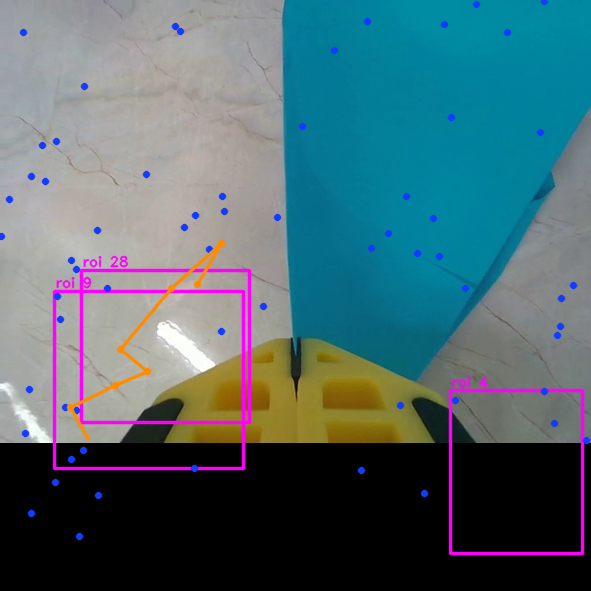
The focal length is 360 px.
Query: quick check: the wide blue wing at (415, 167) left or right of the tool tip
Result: right
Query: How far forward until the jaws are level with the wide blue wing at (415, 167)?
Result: around 4.0 cm
